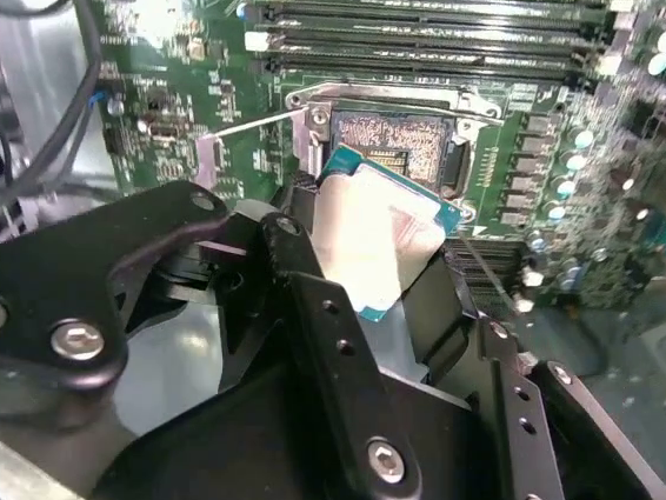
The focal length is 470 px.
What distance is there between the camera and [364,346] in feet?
0.263

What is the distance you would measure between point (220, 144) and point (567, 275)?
0.208 metres

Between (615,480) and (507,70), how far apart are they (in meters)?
0.179

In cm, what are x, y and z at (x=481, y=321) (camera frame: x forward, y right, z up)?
(12.0, 3.9, -1.9)

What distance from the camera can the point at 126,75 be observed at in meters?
0.221

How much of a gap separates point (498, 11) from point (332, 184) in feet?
0.411

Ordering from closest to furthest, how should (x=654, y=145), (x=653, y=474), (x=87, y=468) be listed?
(x=87, y=468) → (x=653, y=474) → (x=654, y=145)

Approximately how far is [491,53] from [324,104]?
7.8 centimetres

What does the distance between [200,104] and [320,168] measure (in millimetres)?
66

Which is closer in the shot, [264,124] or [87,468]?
[87,468]

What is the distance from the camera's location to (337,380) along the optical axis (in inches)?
2.72

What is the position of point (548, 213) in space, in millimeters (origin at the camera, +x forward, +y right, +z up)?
(245, 114, 19)

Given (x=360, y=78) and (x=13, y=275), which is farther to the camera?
(x=360, y=78)

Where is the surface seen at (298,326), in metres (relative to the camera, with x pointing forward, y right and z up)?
(0.080, -0.006, -0.013)

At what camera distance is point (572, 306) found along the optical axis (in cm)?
29.0

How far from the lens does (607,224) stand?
256 mm

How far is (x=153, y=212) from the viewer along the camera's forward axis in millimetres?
91

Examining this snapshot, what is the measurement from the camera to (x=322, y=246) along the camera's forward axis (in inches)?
5.74

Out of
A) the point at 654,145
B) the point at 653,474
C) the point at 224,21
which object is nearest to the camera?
the point at 653,474

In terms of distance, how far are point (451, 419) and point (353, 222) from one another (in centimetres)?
7.0

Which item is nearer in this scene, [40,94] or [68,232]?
[68,232]

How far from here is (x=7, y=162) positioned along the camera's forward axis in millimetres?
255

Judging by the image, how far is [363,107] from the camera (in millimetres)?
221
